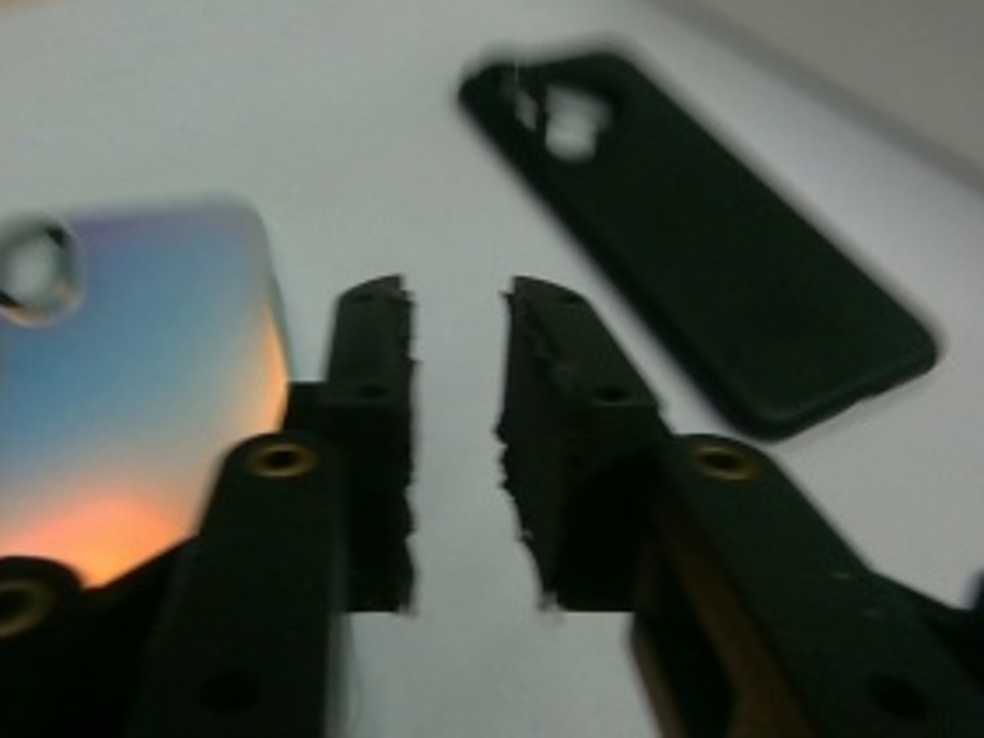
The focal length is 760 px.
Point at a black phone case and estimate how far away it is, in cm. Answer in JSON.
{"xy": [796, 341], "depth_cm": 20.9}
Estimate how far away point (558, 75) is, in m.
0.276
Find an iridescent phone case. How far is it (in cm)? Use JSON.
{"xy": [131, 379], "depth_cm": 18.1}
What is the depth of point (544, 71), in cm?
27.6
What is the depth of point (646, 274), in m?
0.219
